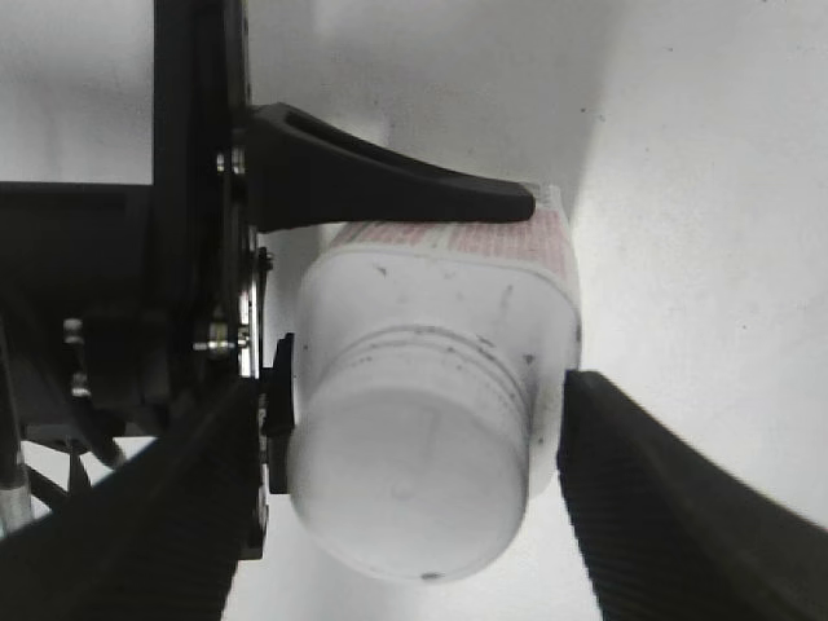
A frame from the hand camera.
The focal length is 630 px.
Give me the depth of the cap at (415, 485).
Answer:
3.8 in
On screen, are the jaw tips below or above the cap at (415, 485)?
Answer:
above
